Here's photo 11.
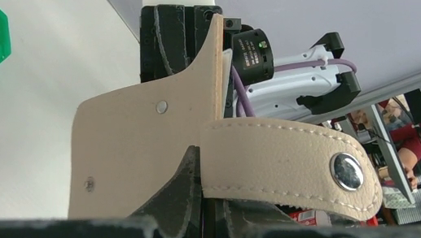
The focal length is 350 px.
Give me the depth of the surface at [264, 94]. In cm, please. 44.9 cm.
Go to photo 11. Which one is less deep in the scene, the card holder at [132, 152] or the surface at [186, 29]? The card holder at [132, 152].
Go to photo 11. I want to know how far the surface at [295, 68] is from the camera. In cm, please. 46.2 cm.
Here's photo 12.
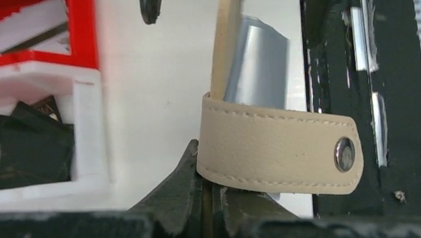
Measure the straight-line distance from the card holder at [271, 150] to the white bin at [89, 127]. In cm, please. 28.4 cm.
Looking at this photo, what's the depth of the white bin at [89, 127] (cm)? 34.0 cm.
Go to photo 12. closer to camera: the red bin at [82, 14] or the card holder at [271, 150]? The card holder.
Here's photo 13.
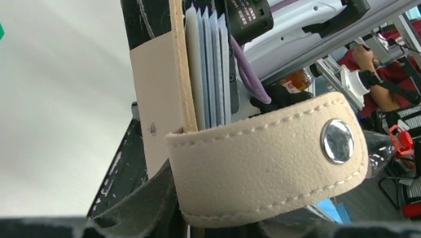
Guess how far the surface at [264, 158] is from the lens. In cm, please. 7.3 cm.
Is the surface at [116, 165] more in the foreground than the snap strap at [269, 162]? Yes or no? No.
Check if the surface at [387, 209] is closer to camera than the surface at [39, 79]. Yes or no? No.
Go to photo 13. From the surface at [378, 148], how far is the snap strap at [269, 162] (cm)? 74.4 cm.
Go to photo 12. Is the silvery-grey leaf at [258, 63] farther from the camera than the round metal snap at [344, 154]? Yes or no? Yes.
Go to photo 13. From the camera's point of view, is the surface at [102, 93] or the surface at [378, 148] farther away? The surface at [378, 148].
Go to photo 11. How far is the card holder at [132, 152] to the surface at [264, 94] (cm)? 29.6 cm.
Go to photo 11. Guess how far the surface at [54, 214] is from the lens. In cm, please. 51.9 cm.
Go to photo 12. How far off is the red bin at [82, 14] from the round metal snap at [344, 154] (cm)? 33.7 cm.
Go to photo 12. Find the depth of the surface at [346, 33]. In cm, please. 36.4 cm.
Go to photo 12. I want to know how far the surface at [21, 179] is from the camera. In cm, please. 36.6 cm.
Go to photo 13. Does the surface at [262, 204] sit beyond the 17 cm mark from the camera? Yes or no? No.
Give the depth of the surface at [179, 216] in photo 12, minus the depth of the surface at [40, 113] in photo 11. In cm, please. -48.1 cm.
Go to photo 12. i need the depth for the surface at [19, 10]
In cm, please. 40.5 cm.
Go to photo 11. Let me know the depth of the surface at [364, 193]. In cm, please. 9.1 cm.
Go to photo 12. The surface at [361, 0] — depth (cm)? 36.7 cm.
